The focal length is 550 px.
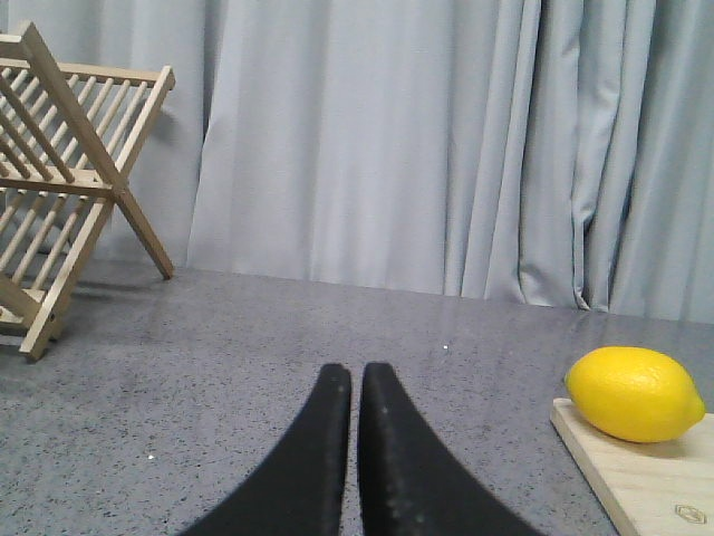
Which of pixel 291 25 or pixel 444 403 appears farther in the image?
pixel 291 25

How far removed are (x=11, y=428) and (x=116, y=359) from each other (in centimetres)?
12.3

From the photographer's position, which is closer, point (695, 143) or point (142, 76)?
point (142, 76)

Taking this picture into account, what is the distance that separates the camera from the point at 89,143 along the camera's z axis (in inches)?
20.18

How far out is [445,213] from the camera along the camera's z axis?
2.592 ft

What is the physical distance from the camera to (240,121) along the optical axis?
2.484 feet

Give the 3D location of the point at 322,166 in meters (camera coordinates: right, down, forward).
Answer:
(-0.051, -0.115, 0.802)

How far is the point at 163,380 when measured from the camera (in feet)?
1.549

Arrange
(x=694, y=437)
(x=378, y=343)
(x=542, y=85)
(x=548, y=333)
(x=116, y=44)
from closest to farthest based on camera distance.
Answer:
(x=694, y=437)
(x=378, y=343)
(x=548, y=333)
(x=542, y=85)
(x=116, y=44)

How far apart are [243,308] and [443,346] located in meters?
0.241

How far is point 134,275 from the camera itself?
756 mm

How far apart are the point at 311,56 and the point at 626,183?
0.460m

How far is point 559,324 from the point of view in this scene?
71.6cm

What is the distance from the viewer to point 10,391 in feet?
1.414

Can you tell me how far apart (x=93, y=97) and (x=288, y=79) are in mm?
250

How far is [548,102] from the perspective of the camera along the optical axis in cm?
73.0

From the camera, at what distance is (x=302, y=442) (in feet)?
0.256

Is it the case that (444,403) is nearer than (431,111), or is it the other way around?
(444,403)

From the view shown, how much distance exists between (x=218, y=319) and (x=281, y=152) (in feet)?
0.876

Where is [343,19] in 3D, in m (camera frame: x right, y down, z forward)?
(-0.020, -0.311, 0.762)

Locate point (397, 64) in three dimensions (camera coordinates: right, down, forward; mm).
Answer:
(54, -244, 745)

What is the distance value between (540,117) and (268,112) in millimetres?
369

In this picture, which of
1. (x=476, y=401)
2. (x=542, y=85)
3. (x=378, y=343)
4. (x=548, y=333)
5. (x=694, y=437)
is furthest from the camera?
(x=542, y=85)
